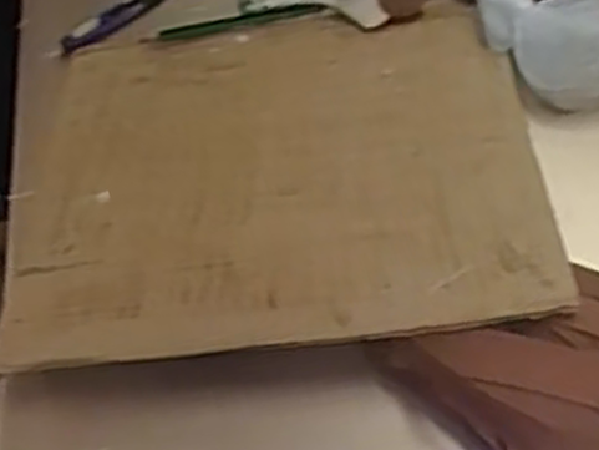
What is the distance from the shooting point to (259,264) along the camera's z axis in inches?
21.15

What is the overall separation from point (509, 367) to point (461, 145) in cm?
15.5

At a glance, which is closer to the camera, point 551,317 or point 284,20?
point 551,317

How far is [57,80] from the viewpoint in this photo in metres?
0.696

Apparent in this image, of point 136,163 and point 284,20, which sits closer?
point 136,163

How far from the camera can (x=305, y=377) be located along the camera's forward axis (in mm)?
509

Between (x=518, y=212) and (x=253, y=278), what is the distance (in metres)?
0.147

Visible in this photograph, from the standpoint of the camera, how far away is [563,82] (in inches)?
23.56

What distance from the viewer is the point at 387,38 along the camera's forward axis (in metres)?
0.661

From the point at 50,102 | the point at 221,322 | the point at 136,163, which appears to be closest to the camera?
the point at 221,322

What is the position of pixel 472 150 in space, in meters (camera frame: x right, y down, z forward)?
(0.100, -0.043, 0.568)

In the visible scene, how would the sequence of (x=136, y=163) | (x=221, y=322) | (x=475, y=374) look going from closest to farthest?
(x=475, y=374), (x=221, y=322), (x=136, y=163)

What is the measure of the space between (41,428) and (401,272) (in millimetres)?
207

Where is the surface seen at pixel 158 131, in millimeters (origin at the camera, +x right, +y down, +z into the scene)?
(-88, -58, 629)

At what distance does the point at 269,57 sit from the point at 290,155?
0.104 m

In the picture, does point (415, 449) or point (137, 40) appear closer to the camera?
point (415, 449)

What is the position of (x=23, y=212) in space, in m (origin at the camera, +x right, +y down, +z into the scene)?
(-0.170, -0.007, 0.617)

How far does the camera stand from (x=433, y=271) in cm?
50.8

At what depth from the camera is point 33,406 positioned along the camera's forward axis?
522mm

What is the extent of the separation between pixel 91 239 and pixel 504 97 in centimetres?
26.1

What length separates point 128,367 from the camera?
1.718 ft

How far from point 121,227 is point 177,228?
36 millimetres

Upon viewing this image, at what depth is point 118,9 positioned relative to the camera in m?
0.721
